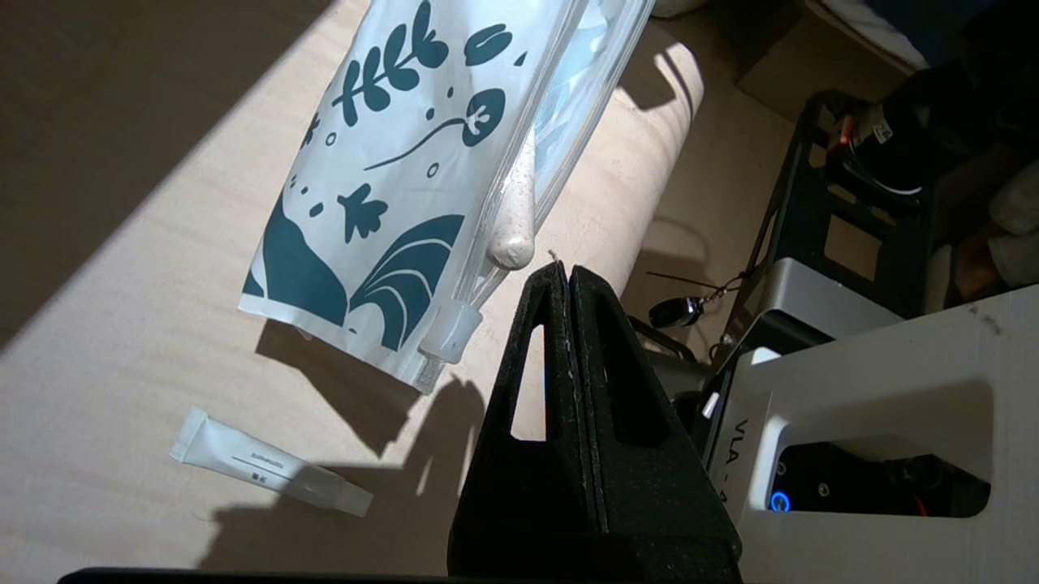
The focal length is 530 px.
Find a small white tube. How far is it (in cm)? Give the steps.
Location: (268, 474)
Opposite edges: (180, 431), (362, 517)
Size in the image = sqrt((362 - 180)^2 + (517 - 431)^2) = 201 px
Actual size: about 7.2 cm
Depth = focal length * actual size / size in the image = 530 * 7.2 / 201 = 19.0 cm
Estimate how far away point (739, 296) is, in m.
0.473
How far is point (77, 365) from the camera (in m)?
0.188
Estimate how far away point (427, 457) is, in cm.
21.7
